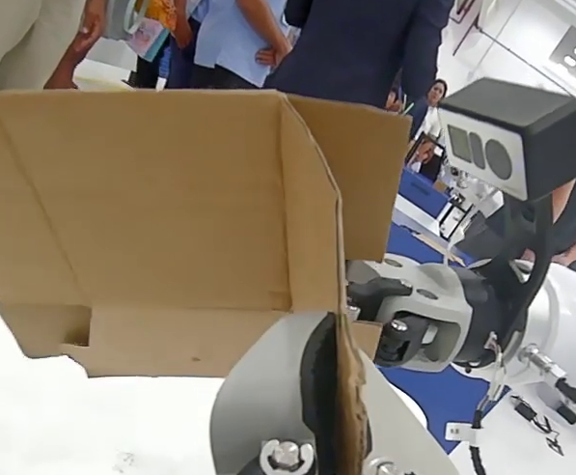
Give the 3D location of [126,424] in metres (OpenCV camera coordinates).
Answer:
(-0.147, 0.164, 0.401)

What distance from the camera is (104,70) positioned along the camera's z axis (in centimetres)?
434.6

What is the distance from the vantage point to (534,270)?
0.235 metres

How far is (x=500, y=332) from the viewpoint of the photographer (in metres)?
0.247

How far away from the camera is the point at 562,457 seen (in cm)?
259.1

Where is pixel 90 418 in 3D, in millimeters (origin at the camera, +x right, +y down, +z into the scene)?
(-173, 154, 390)

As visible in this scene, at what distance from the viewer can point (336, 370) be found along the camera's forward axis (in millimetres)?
113

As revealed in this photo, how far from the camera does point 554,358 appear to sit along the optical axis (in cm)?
25.5

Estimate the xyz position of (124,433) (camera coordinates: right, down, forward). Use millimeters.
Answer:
(-145, 169, 391)

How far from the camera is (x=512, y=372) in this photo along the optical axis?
0.254 m

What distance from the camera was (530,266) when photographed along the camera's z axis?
24.5cm

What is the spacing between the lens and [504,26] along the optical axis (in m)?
7.097
